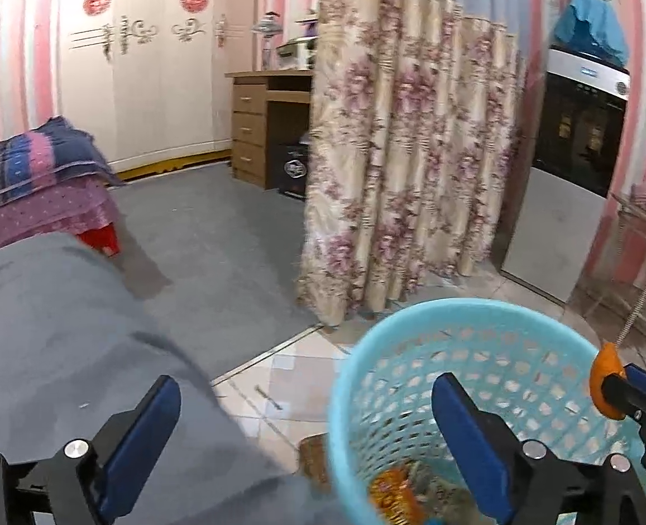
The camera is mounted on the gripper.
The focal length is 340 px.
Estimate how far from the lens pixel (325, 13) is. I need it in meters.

0.599m or so.

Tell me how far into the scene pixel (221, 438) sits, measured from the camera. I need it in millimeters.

170mm.

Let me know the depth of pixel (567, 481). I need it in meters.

The depth is 0.049m.

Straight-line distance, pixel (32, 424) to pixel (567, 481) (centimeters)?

It comes to 25.6cm.

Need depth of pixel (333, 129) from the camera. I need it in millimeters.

699mm from the camera.

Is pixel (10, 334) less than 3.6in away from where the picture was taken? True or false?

false

